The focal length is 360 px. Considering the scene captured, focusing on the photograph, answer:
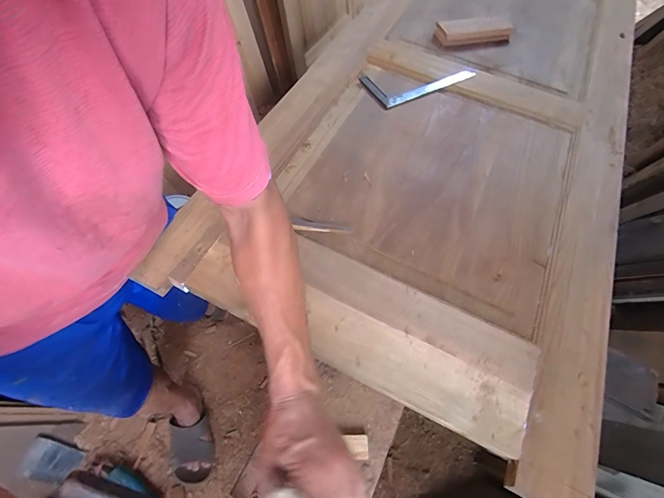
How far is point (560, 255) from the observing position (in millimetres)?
709

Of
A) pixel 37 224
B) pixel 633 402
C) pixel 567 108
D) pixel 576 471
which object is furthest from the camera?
pixel 567 108

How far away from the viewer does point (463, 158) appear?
32.21 inches

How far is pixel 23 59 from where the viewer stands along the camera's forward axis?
0.615 ft

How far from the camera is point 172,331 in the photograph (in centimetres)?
122.0

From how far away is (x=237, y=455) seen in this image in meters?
1.038

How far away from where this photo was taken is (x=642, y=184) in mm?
1155

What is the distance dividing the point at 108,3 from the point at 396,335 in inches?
21.16

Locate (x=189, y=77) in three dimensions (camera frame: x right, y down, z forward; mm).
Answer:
(-103, -124, 258)

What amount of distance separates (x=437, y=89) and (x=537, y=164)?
323 mm

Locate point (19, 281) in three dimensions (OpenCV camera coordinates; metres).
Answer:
(-0.254, 0.026, 0.289)

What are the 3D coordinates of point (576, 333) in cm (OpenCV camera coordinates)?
(42.1, 14.6, 61.2)

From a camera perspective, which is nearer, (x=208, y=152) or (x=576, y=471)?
(x=208, y=152)

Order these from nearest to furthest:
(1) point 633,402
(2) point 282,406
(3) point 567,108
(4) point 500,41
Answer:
(2) point 282,406
(1) point 633,402
(3) point 567,108
(4) point 500,41

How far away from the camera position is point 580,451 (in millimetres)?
518

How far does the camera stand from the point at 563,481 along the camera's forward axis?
1.631 feet

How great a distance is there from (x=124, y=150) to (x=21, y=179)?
0.066 metres

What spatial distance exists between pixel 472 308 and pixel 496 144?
449mm

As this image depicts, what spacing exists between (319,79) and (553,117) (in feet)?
1.971

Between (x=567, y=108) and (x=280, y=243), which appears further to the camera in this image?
(x=567, y=108)

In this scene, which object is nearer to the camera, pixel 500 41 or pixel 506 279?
pixel 506 279

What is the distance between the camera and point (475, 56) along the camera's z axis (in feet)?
3.408

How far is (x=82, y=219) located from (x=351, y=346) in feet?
1.351
